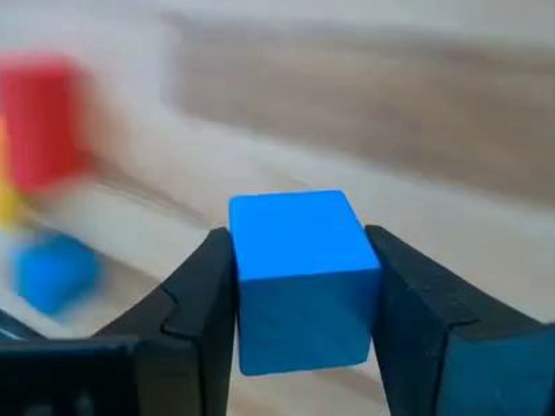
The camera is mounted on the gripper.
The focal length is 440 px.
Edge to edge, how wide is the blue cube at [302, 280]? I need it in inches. roughly 1.1 in
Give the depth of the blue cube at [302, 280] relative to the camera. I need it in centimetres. roughly 8.5 cm
